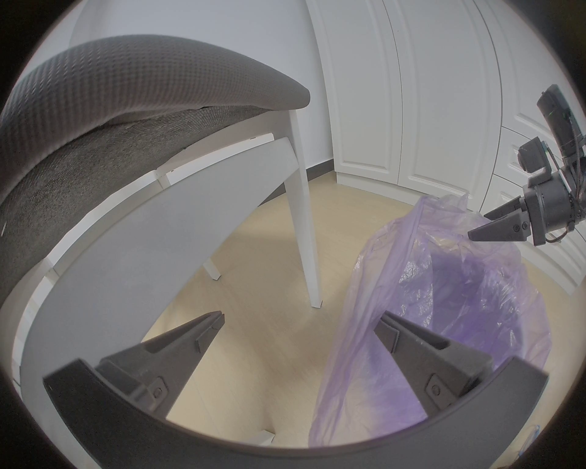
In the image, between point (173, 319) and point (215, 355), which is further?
point (173, 319)

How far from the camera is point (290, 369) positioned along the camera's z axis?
0.935ft

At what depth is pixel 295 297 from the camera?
43.5cm

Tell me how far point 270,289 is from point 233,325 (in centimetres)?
15.5

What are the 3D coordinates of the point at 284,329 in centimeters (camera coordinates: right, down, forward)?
(-1.9, 23.9, 36.6)

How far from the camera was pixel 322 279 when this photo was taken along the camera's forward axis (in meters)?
0.466

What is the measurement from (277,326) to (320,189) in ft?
2.688

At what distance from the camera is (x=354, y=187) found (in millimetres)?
910

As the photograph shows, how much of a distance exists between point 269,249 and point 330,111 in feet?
2.618

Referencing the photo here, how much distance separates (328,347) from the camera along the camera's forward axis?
31.1 cm

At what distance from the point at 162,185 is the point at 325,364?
569 millimetres

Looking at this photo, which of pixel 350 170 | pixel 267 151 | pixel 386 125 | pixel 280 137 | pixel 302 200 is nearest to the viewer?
pixel 267 151

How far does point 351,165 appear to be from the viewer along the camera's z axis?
0.825 meters

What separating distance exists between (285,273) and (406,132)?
29.85 inches

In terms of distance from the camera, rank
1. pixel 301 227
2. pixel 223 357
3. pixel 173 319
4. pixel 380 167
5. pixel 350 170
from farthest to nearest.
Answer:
pixel 350 170
pixel 380 167
pixel 173 319
pixel 223 357
pixel 301 227

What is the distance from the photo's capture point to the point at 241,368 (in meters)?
0.296

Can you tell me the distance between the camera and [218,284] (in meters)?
0.519

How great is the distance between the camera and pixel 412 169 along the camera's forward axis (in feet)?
1.880

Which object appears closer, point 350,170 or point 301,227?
point 301,227

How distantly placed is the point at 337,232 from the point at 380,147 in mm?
476

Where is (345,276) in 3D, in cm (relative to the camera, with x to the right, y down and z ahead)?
(16.3, 12.6, 45.7)

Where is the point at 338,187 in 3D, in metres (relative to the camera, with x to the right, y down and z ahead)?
(0.296, -0.301, 0.951)

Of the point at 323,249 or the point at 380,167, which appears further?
the point at 380,167
